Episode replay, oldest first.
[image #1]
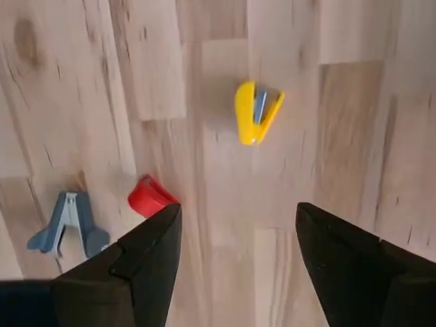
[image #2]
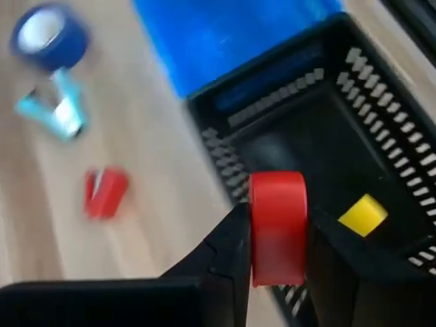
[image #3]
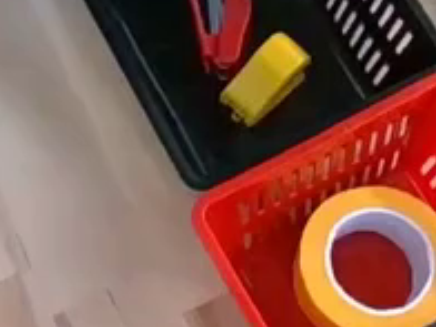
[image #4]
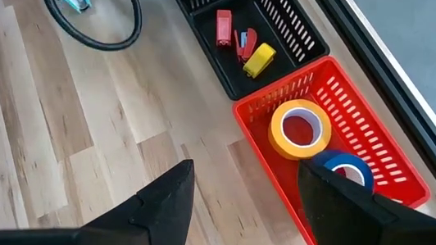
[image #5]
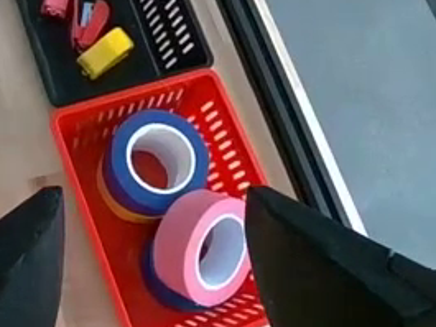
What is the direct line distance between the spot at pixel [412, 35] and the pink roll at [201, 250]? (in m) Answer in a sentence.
A straight line from the spot at pixel [412, 35] to the pink roll at [201, 250] would be 1.631 meters long.
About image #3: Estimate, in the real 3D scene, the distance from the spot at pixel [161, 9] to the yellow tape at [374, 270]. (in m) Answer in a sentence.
The direct distance between the spot at pixel [161, 9] and the yellow tape at [374, 270] works out to 0.151 meters.
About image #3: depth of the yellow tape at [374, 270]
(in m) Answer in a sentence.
The estimated depth of the yellow tape at [374, 270] from the camera is 0.290 meters.
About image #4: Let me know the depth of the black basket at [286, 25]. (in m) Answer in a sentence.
The distance between the lens and the black basket at [286, 25] is 0.303 meters.
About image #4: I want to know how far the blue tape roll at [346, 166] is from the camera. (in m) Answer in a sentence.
From where the picture was taken, the blue tape roll at [346, 166] is about 0.240 meters away.
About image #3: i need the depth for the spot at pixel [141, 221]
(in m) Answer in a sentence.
The spot at pixel [141, 221] appears at a camera distance of 0.304 meters.
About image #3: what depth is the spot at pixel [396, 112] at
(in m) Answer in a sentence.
From where the picture was taken, the spot at pixel [396, 112] is about 0.265 meters away.
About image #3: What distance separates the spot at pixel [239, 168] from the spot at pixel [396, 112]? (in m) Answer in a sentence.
As the crow flies, the spot at pixel [239, 168] to the spot at pixel [396, 112] is 0.075 meters.
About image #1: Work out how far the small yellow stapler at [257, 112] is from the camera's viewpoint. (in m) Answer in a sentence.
The z-distance from the camera to the small yellow stapler at [257, 112] is 0.187 meters.
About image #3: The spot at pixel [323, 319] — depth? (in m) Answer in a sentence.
Looking through the camera, the spot at pixel [323, 319] is about 0.265 meters away.
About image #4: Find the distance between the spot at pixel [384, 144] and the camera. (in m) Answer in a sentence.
Measured from the camera, the spot at pixel [384, 144] is 0.238 meters away.
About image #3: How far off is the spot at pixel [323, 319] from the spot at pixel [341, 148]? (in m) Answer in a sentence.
The distance from the spot at pixel [341, 148] to the spot at pixel [323, 319] is 0.064 meters.
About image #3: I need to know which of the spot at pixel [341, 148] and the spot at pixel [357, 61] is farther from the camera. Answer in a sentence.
Of the two, the spot at pixel [341, 148] and the spot at pixel [357, 61], the farther is the spot at pixel [357, 61].
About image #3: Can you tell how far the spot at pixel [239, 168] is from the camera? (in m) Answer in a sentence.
The distance between the lens and the spot at pixel [239, 168] is 0.309 meters.
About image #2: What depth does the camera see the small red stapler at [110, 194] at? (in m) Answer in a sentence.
From the lens, the small red stapler at [110, 194] is about 0.233 meters away.
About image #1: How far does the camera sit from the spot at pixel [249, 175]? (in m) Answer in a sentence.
From the lens, the spot at pixel [249, 175] is about 0.217 meters away.
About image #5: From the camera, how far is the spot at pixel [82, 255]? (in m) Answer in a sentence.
The scene depth at the spot at pixel [82, 255] is 0.337 meters.
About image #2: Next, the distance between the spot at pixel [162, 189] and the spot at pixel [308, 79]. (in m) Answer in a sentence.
Measured point to point, the spot at pixel [162, 189] and the spot at pixel [308, 79] are 0.139 meters apart.
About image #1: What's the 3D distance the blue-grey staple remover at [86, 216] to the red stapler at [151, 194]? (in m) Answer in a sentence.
A straight line from the blue-grey staple remover at [86, 216] to the red stapler at [151, 194] would be 0.066 meters long.
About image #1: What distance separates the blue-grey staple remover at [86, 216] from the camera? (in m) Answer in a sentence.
The camera sees the blue-grey staple remover at [86, 216] at a depth of 0.237 meters.
